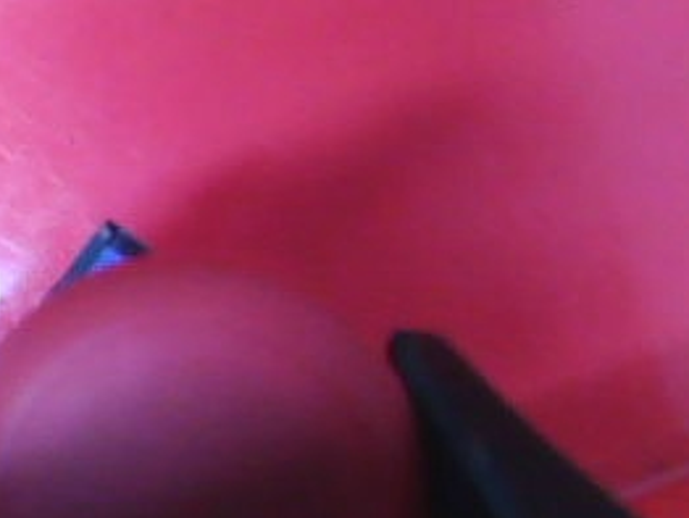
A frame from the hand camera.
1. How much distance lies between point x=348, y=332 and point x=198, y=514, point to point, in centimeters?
1.9 cm
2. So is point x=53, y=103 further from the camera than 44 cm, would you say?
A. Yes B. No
B.
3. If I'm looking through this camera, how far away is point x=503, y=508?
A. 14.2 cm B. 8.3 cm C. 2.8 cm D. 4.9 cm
B.
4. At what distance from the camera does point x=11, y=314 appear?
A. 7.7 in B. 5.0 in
A.
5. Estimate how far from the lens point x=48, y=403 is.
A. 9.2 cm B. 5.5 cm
A.
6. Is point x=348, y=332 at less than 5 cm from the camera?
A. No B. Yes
A.
